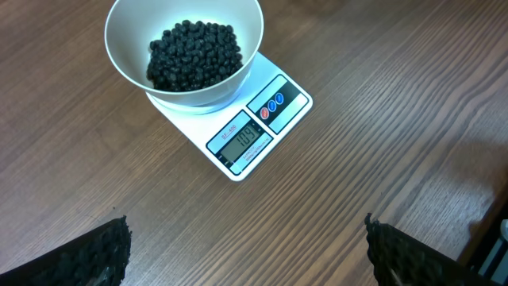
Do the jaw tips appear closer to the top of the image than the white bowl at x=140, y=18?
No

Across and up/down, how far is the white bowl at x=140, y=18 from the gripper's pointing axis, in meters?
Left: 0.138 m, up: 0.072 m

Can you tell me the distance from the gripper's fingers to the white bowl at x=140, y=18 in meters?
0.312 m

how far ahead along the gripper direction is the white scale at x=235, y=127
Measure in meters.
0.230 m

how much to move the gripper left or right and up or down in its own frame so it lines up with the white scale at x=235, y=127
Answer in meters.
Left: 0.025 m, down: 0.052 m

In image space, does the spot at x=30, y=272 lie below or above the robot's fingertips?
Below

